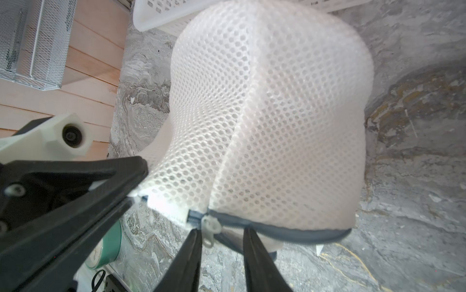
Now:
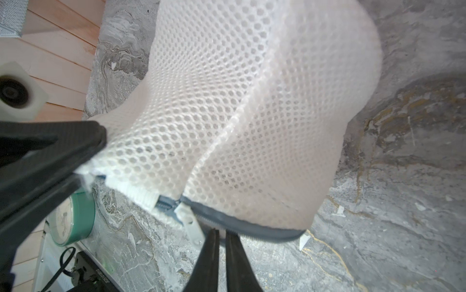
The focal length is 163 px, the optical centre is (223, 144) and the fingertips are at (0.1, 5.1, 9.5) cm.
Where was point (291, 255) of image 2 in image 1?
[309, 262]
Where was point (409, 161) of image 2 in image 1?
[414, 152]
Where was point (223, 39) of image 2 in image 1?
[217, 72]
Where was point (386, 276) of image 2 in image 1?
[412, 277]
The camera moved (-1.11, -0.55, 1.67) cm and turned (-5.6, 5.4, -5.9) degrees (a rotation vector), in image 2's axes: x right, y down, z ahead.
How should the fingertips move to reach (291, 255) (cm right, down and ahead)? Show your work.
Match in image 1: (309, 262)
Lens distortion: small, but non-square pixels can throw off triangulation
Depth ≈ 18.6 cm
Right of the camera ≈ 7.7 cm
Down from the camera ≈ 11.8 cm
From the fingertips = (right, down, depth) − fingertips = (7.7, 11.8, 18.6) − (0.1, 5.1, 9.5) = (7.6, 6.7, 9.1) cm
Between the fingers? no
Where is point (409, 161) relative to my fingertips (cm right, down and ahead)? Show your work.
Match in image 1: (414, 152)
Lens distortion: small
Corrected for the turn = (414, 152) rotated by (5.6, -5.4, 5.9) degrees = (379, 153)
Disparity in x = 379 − 409 = -30 px
Pixels from centre = 379 − 223 = 156 px
Depth = (focal length × move right − pixels from centre × move ahead) ÷ disparity = (163 × (-1.11) − 156 × 1.67) ÷ (-30) = (-180.93 − 260.52) ÷ (-30) = -441.45 ÷ (-30) = 14.7 cm
Right of the camera = (x − centre x) × depth ÷ focal length = (409 − 223) × 14.7 ÷ 163 = 16.8 cm
Down from the camera = (y − centre y) × depth ÷ focal length = (161 − 144) × 14.7 ÷ 163 = 1.5 cm
From the fingertips = (right, down, depth) − fingertips = (16.8, 1.5, 14.7) − (0.1, 5.1, 9.5) = (16.7, -3.6, 5.2) cm
Between the fingers? no
